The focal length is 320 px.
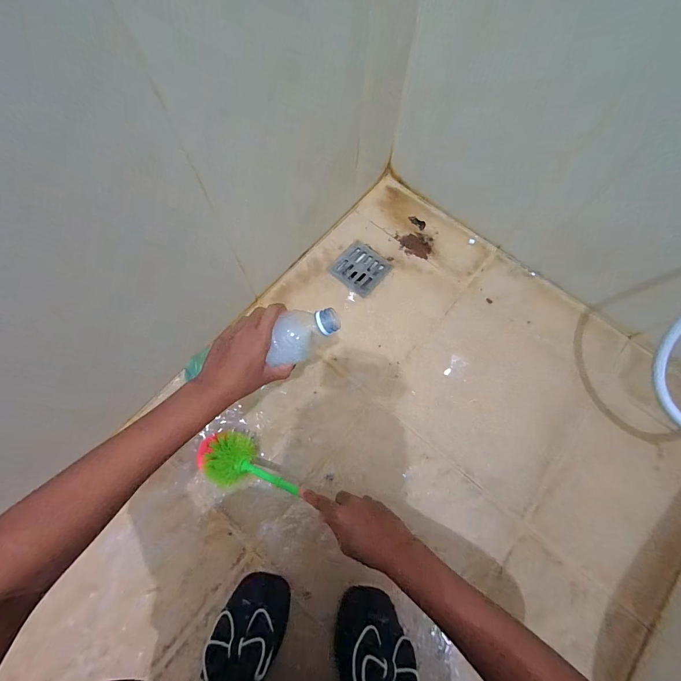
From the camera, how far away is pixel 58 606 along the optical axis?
0.45 metres

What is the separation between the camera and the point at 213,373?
342mm

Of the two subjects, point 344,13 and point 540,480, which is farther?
point 540,480

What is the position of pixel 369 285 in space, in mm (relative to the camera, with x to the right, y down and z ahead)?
(58, -111, 653)

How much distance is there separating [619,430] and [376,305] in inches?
18.45

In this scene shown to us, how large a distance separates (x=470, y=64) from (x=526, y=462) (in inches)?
25.69

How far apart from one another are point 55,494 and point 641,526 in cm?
76.0

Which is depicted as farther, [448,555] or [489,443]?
[489,443]

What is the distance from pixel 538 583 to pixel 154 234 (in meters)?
0.70

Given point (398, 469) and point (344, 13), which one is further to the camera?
point (398, 469)

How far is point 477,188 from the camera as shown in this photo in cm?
63.7

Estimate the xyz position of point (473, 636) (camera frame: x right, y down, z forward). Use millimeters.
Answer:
(121, 270, 295)

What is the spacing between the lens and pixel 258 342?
0.36 metres

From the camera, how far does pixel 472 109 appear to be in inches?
21.94

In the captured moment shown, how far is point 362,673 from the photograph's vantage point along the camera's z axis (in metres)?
0.38

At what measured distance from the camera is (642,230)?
482 mm

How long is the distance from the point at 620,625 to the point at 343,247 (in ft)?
2.48

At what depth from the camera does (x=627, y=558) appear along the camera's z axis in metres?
0.49

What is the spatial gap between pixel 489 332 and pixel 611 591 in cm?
43.0

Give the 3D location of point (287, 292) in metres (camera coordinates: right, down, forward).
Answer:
(-0.105, -0.094, 0.635)

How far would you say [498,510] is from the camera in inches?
20.17
